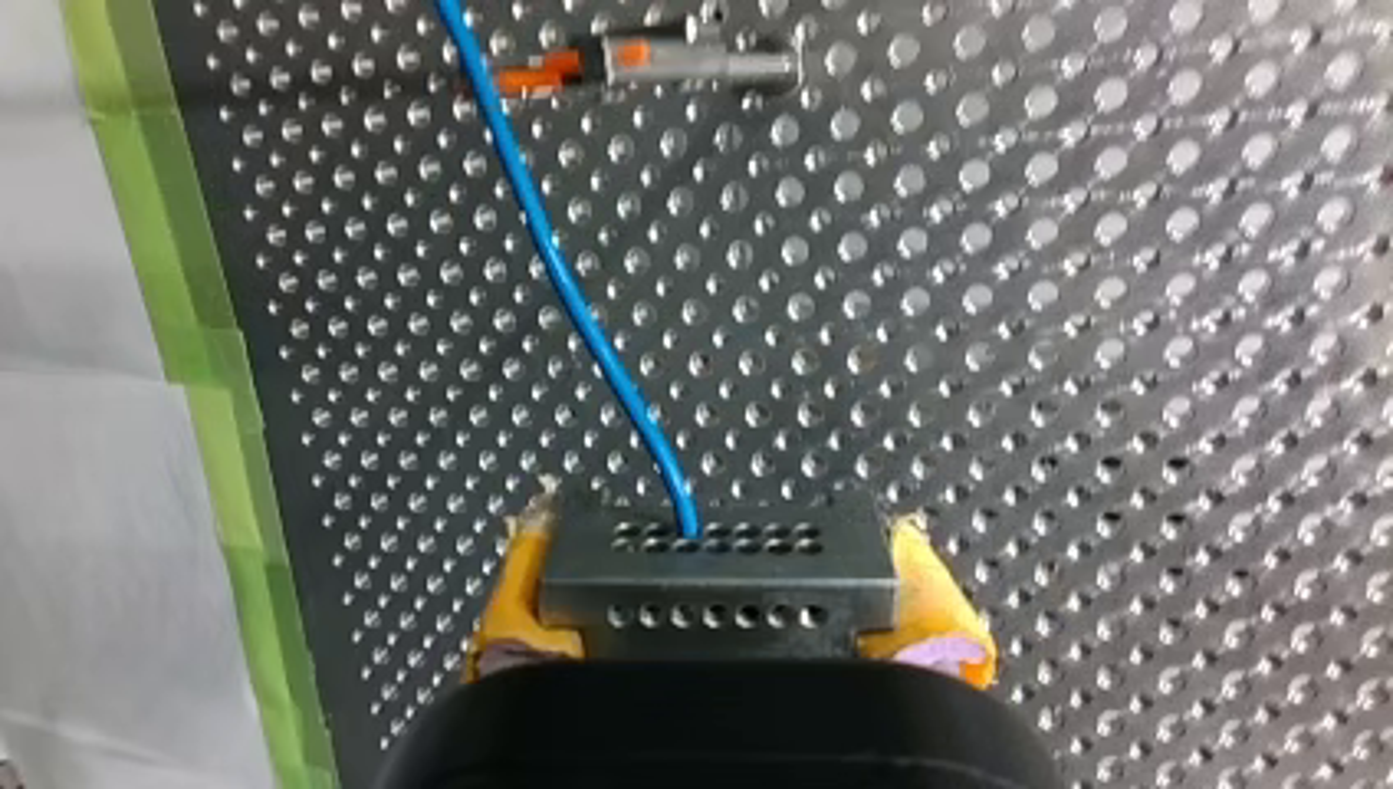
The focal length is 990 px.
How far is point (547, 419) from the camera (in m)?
0.396
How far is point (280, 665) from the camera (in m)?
0.498
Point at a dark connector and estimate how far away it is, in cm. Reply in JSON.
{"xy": [717, 560], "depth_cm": 11.6}
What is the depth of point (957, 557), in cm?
35.8
